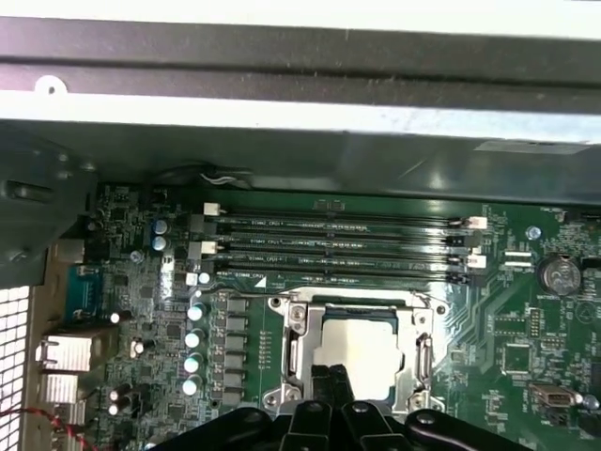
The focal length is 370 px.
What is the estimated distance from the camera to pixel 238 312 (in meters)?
0.21

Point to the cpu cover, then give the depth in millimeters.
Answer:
(293, 343), 204 millimeters

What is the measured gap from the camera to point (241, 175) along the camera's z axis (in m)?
0.19

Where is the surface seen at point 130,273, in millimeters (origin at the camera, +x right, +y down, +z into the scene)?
(-98, 25, 214)

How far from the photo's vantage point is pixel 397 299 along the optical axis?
0.689 ft

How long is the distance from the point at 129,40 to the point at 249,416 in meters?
0.10

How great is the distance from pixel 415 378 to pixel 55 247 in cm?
20.4

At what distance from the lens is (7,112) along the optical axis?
67 mm

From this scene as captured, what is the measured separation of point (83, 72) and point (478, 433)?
12.1 centimetres

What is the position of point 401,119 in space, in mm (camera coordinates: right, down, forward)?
(18, -20, 67)

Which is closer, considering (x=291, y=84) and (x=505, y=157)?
(x=291, y=84)

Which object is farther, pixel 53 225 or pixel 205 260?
pixel 205 260

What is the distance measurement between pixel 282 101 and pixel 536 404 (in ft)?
0.76

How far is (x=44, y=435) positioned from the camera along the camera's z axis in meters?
0.19

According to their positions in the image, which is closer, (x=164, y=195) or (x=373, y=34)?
(x=373, y=34)

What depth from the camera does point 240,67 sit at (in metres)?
0.07

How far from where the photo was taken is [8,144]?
12.3 cm

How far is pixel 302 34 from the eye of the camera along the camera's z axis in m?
0.07
